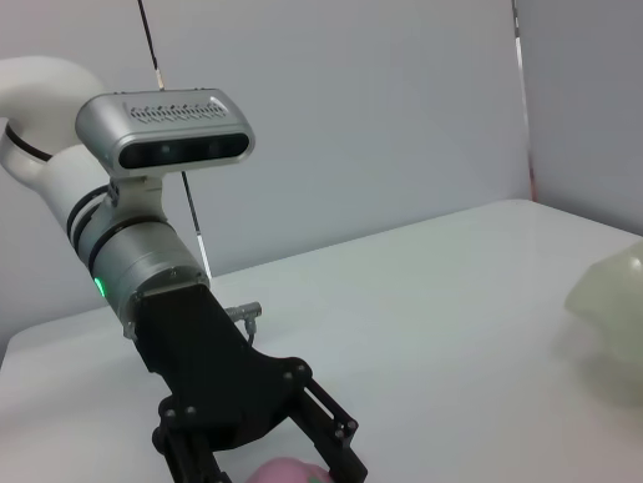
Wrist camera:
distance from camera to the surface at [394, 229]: 884 millimeters
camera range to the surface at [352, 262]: 796 millimeters
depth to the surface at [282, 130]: 826 millimeters
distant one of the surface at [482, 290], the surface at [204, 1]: the surface at [204, 1]
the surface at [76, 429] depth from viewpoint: 548 millimeters
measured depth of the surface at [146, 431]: 525 millimeters
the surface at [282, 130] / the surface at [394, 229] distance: 177 millimeters
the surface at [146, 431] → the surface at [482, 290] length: 309 millimeters
